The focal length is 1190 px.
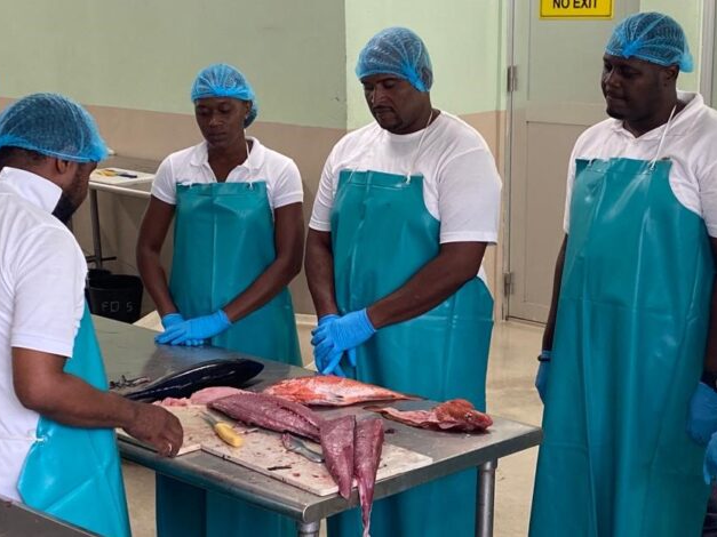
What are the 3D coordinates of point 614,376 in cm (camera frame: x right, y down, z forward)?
(71, 30, 333)

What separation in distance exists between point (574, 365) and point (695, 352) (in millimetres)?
341

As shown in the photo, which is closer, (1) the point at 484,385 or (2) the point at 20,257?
(2) the point at 20,257

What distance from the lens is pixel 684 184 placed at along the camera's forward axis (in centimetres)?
317

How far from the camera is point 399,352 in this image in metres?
3.50

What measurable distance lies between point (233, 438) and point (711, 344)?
131 centimetres

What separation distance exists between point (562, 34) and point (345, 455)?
14.4ft

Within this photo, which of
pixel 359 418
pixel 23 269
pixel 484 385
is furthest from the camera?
pixel 484 385

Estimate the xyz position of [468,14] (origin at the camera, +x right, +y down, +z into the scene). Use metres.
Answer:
(0.59, -1.37, 6.44)

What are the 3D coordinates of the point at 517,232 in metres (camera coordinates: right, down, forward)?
(0.93, -0.21, 6.97)

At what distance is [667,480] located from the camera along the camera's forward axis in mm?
3296

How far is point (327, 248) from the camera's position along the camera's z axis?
12.3 ft

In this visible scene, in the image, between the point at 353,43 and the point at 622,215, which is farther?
the point at 353,43

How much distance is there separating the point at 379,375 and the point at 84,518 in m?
1.21

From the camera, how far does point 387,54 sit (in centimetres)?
343

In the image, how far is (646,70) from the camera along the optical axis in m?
3.23

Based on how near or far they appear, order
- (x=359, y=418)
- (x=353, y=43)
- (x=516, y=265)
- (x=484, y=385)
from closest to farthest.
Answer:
(x=359, y=418), (x=484, y=385), (x=353, y=43), (x=516, y=265)

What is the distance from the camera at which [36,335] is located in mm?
2289

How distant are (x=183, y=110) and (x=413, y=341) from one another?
3.50 meters

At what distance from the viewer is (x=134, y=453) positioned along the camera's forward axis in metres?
2.86

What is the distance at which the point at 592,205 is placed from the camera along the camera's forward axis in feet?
10.9

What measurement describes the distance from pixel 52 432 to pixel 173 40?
4.43 meters

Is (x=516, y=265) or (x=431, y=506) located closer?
(x=431, y=506)
